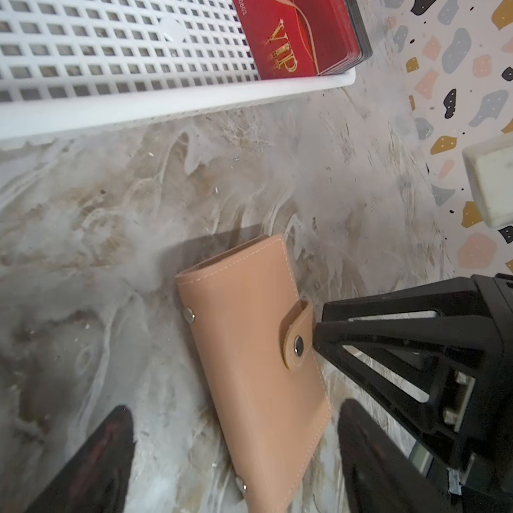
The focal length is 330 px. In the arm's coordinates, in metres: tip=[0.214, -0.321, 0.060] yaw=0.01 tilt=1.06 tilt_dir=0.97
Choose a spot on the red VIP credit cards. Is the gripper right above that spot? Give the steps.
Red VIP credit cards: at (295, 9)
Going straight down, the gripper lands at: (151, 403)
Gap right in the picture ~ 0.052 m
Gap up in the picture ~ 0.199 m
Picture right, in the arm's axes = (cos(yaw), sin(yaw)) = (cos(0.01), sin(0.01)) = (1.000, 0.010)
Picture up, in the arm's axes = (-sin(yaw), cos(yaw)) = (-0.010, 1.000)
Move = gap right * picture right + gap up * picture up = 0.052 * (1.000, 0.010) + 0.199 * (-0.010, 1.000) = (0.050, 0.200) m
Target = tip + move = (0.214, -0.321) + (0.050, 0.200) = (0.264, -0.121) m
Length of the move = sqrt(0.050**2 + 0.200**2) = 0.206 m
Lined up (within 0.02 m)? 0.206 >= 0.02, so no
